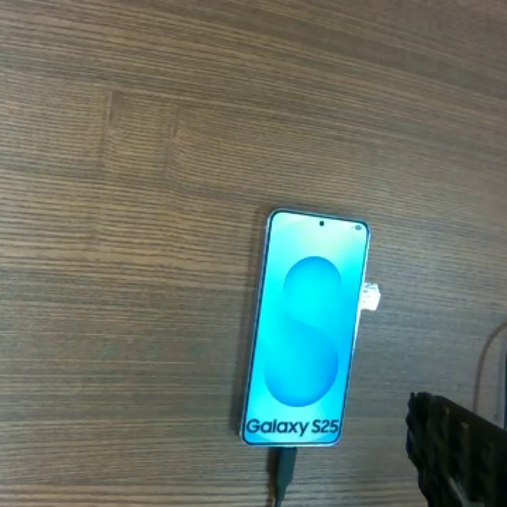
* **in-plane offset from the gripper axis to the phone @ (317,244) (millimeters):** right by 70, down by 45
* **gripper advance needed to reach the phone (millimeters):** 184
